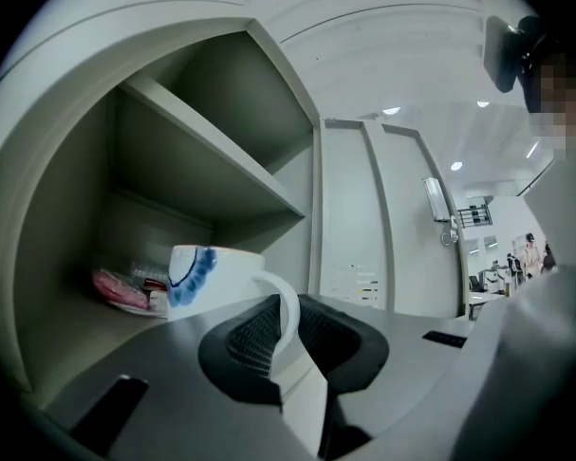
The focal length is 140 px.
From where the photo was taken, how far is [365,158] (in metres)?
0.233

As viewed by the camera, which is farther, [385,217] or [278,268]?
[278,268]

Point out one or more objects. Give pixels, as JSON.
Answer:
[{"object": "red packet", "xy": [111, 289]}]

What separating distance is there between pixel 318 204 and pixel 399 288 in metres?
0.168

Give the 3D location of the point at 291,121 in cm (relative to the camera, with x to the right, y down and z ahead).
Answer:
(0.9, -24.8, 27.8)

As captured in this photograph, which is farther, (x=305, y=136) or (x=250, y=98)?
(x=305, y=136)

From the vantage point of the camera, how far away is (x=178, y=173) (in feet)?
0.516

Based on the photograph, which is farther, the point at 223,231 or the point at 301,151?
the point at 223,231

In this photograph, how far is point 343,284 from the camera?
0.179m

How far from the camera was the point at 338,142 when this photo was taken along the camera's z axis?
259 millimetres

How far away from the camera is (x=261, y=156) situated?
378mm

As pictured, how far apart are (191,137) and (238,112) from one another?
0.232 metres

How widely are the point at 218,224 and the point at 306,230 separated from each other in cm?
30.6

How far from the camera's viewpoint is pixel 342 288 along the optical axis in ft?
0.584

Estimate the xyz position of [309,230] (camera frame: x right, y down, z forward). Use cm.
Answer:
(3.9, 0.1, 25.6)

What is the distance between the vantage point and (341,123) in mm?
267

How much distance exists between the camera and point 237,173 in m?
0.155

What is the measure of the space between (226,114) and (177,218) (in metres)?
0.309
